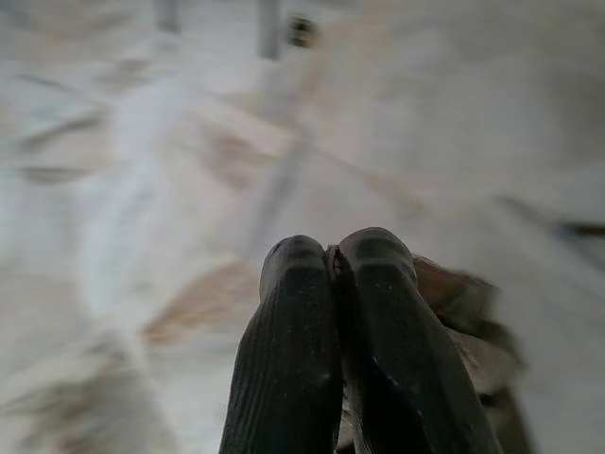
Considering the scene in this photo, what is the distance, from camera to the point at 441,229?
771 millimetres

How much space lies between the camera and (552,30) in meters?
0.84

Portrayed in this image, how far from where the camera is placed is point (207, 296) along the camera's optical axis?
31.80 inches

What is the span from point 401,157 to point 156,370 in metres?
0.68

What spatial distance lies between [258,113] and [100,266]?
20.84 inches

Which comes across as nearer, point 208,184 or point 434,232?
point 434,232

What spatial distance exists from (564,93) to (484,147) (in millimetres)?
203

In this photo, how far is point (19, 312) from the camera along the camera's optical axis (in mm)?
907

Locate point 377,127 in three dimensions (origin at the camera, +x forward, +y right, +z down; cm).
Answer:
(85.6, 15.8, -22.2)

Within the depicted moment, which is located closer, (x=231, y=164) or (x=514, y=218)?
(x=514, y=218)

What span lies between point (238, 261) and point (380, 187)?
1.109ft

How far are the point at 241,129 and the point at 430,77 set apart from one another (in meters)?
0.46

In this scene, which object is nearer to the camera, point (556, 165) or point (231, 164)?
point (556, 165)

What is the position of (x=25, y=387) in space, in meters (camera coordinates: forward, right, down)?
(0.838, -0.621, 0.354)

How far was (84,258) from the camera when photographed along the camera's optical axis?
91.9 centimetres

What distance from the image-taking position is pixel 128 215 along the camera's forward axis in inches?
36.93

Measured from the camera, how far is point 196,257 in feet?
2.77

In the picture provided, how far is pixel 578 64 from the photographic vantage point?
0.81m

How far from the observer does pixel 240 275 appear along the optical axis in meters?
0.80

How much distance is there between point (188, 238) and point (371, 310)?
853 mm

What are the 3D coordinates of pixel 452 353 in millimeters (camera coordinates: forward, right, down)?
(60, 23, 20)
